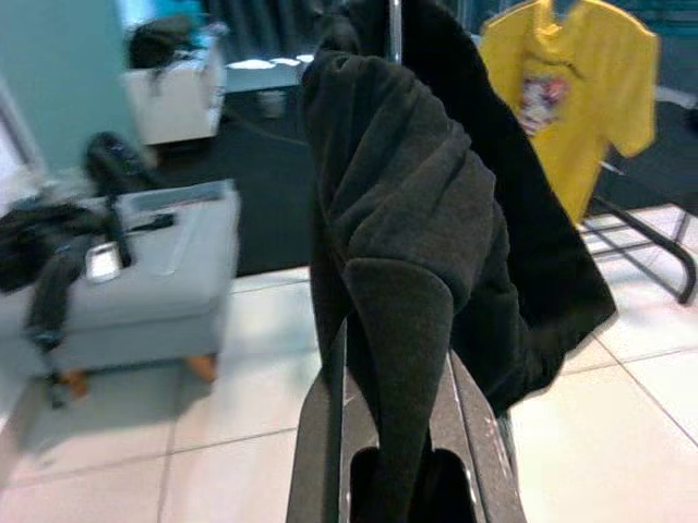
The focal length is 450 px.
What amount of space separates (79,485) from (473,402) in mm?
1083

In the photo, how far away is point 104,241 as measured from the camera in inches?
37.75

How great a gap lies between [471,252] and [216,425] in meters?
1.01

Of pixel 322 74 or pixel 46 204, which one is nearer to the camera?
pixel 322 74

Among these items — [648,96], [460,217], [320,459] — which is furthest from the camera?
[648,96]

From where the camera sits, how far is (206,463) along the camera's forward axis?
912 millimetres

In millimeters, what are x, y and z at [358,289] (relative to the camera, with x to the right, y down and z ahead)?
(1, 5, 78)

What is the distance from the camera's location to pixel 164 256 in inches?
37.08

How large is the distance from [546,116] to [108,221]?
102.2cm

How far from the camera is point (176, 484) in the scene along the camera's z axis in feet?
2.89

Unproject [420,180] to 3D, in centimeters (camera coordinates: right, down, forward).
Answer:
(1.6, -1.9, 10.4)

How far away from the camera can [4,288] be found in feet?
2.90

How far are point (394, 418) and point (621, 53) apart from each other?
100.8 centimetres

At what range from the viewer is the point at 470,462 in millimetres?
63

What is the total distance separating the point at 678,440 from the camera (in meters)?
0.91

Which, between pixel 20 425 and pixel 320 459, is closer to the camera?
pixel 320 459

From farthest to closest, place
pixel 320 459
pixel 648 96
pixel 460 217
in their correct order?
pixel 648 96, pixel 460 217, pixel 320 459

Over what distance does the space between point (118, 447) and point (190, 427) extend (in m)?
0.15

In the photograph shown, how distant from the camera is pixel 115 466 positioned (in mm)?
911

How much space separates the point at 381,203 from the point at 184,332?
0.92 meters

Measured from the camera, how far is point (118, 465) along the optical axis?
913 mm

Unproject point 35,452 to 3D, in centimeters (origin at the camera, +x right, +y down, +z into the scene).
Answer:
(-68.0, 41.1, 94.2)

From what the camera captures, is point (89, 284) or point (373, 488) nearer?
point (373, 488)
